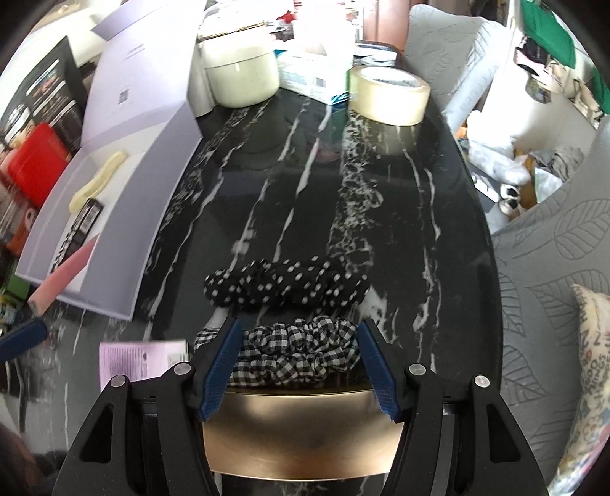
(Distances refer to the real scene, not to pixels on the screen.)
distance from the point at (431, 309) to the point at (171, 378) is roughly 151 millimeters
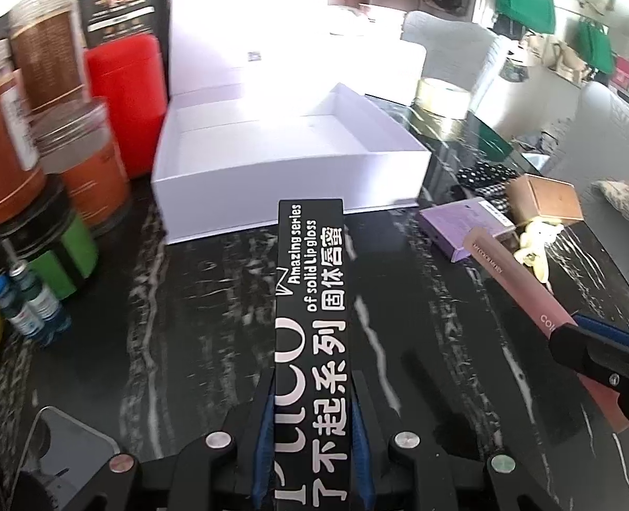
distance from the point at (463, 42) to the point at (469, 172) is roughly 591 millimeters
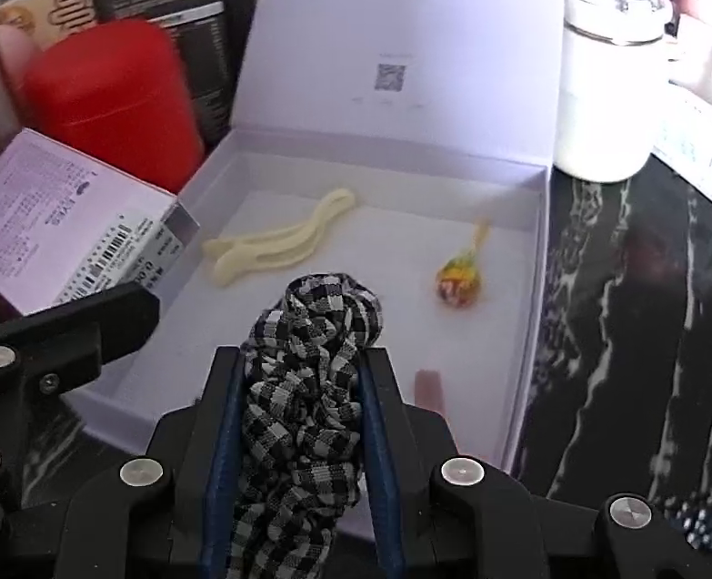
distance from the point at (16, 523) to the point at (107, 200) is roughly 98 millimeters
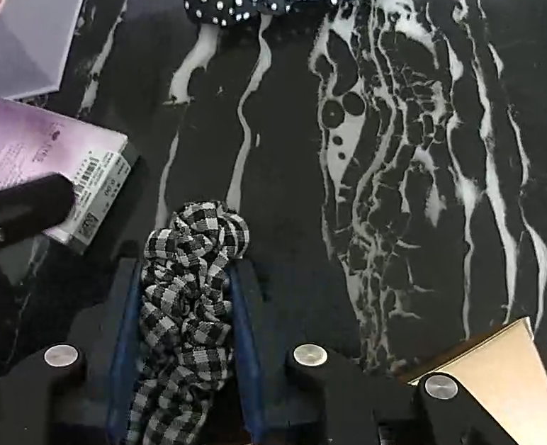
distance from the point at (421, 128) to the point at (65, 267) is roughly 156 millimeters
